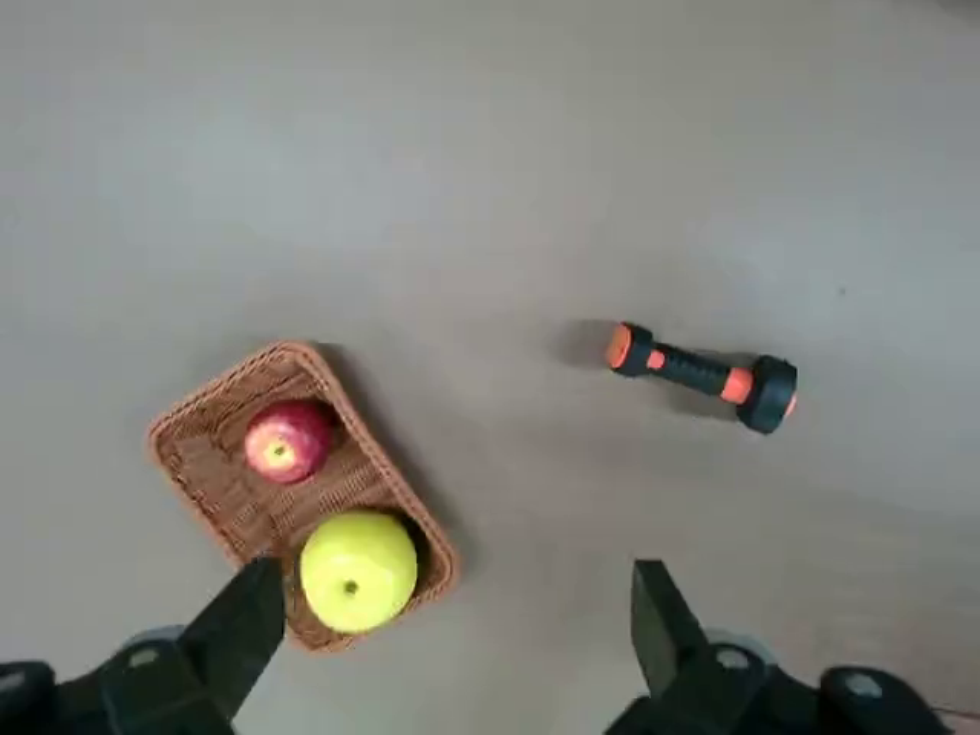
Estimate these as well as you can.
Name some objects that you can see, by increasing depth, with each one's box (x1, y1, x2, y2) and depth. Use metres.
- black orange flashlight: [606, 323, 798, 435], 0.535 m
- red apple: [243, 400, 334, 484], 0.543 m
- green apple: [300, 511, 418, 634], 0.547 m
- brown wicker basket: [150, 343, 458, 652], 0.603 m

